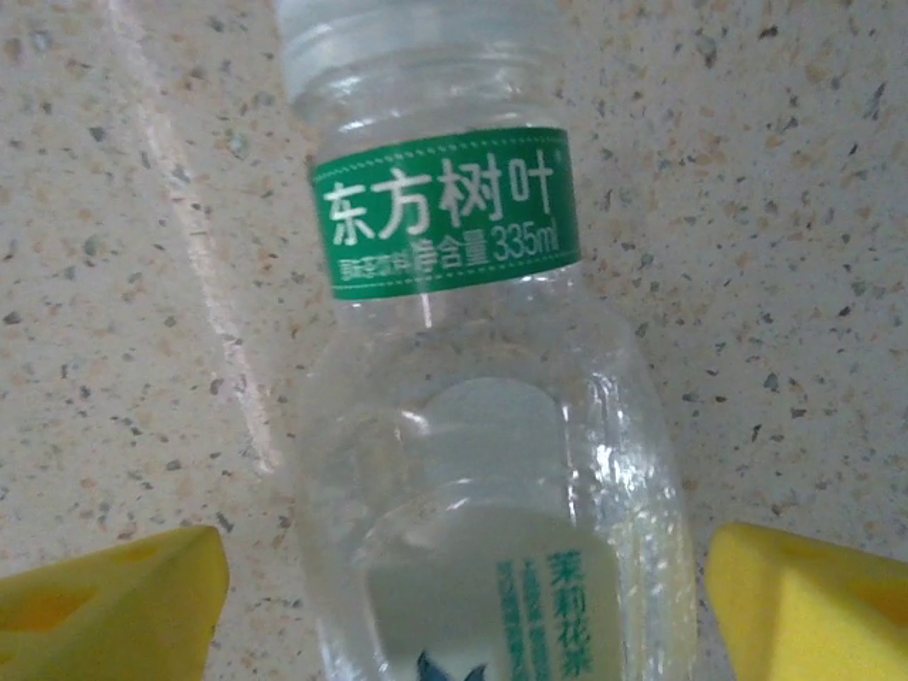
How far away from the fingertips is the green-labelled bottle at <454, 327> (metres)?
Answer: 0.043m
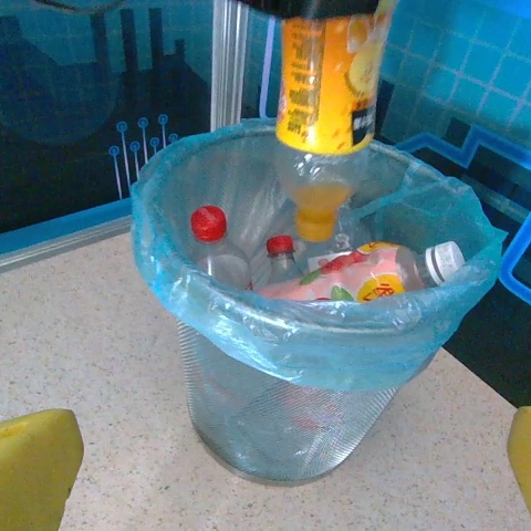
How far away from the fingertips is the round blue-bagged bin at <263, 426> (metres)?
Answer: 0.287m
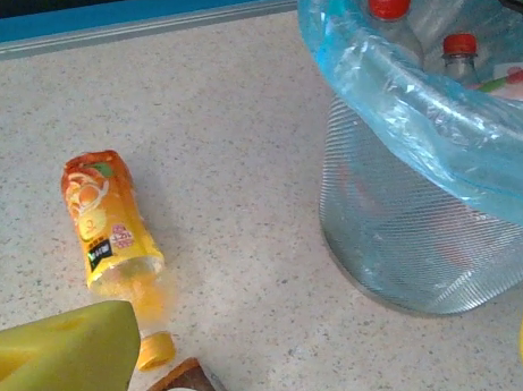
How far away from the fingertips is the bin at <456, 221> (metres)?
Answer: 0.187m
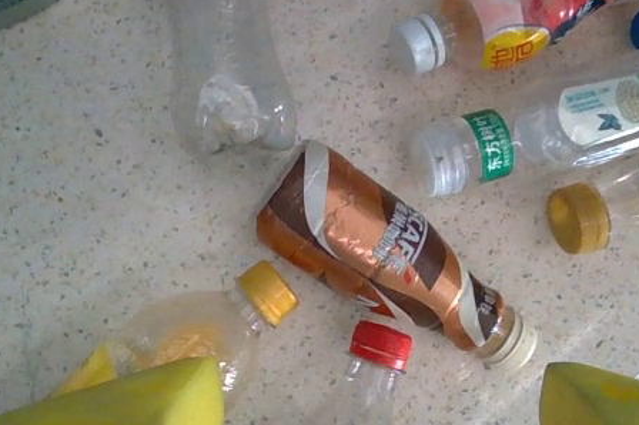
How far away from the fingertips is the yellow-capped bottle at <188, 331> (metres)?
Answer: 0.203m
